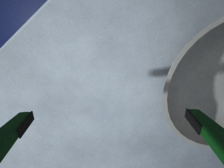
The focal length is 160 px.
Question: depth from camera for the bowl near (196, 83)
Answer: Approx. 12.8 centimeters.

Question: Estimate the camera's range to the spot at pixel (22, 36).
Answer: Approx. 11.2 centimeters.

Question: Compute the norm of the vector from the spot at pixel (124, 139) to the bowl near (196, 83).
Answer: Approx. 8.0 centimeters.

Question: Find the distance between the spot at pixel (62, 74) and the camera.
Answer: Approx. 12.3 centimeters.

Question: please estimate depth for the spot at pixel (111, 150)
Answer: Approx. 15.5 centimeters.

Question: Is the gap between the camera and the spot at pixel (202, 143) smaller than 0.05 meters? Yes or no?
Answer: No.

